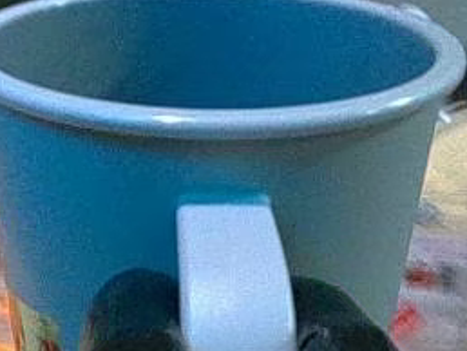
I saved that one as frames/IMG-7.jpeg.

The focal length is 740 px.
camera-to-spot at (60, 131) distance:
98mm.
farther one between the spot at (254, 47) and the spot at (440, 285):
The spot at (440, 285).
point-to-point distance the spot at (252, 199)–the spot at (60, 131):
27mm.
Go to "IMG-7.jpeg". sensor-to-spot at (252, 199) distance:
96mm.
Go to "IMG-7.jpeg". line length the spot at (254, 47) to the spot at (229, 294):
95mm.
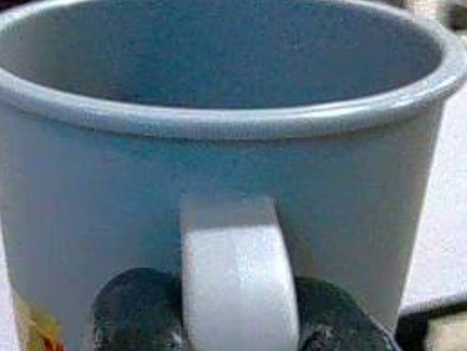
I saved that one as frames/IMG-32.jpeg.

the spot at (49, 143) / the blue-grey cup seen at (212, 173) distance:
25mm.
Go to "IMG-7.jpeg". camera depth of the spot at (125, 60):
162mm.
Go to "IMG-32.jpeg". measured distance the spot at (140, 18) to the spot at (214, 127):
77mm.
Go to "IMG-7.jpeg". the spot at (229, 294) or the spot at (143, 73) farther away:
The spot at (143, 73).
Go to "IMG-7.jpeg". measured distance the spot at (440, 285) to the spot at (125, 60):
378mm.
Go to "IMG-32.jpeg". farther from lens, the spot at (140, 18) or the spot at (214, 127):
The spot at (140, 18).
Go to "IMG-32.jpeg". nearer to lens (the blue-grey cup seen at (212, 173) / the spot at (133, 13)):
The blue-grey cup seen at (212, 173).
